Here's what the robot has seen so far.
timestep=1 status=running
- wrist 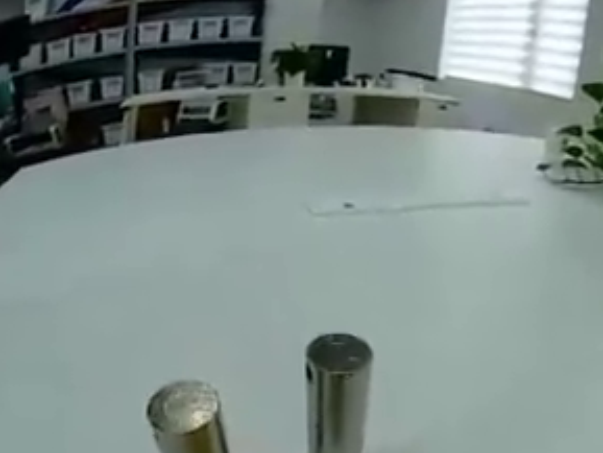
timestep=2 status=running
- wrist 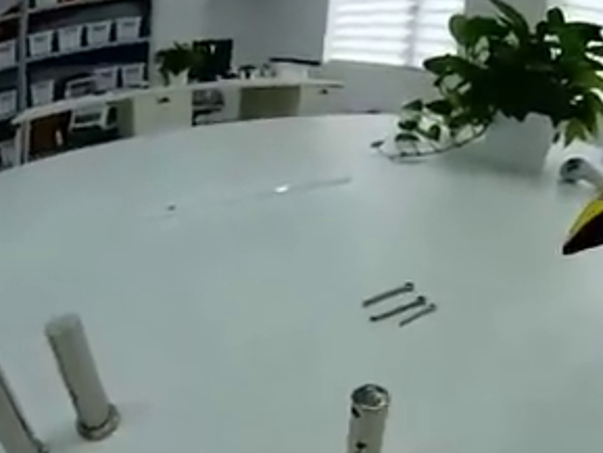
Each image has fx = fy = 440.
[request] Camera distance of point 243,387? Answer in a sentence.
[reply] From the viewpoint of this photo, point 243,387 is 0.238 m away.
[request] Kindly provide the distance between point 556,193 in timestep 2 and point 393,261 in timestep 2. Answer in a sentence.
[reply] The distance of point 556,193 in timestep 2 from point 393,261 in timestep 2 is about 0.489 m.
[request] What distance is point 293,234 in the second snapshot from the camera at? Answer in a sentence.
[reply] Looking through the camera, point 293,234 in the second snapshot is about 0.442 m away.
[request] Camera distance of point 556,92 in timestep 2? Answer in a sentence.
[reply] Point 556,92 in timestep 2 appears at a camera distance of 0.723 m.
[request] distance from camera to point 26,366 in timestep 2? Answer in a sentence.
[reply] Relative to the camera, point 26,366 in timestep 2 sits at a depth of 0.251 m.
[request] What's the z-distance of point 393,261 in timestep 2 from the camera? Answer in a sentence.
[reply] The camera sees point 393,261 in timestep 2 at a depth of 0.391 m.
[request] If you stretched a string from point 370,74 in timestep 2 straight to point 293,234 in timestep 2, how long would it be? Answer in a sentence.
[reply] The segment joining point 370,74 in timestep 2 and point 293,234 in timestep 2 has a length of 3.583 m.
